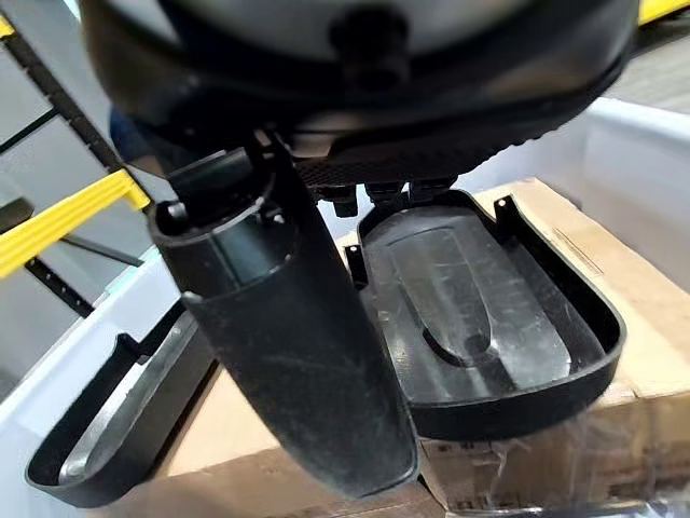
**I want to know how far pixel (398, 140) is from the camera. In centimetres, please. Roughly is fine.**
6

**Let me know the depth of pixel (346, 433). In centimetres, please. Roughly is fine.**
8

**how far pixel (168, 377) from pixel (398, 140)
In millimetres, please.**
303

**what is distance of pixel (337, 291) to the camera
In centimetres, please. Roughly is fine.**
7

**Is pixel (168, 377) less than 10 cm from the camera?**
No.

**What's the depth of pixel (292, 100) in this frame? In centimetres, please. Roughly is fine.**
5

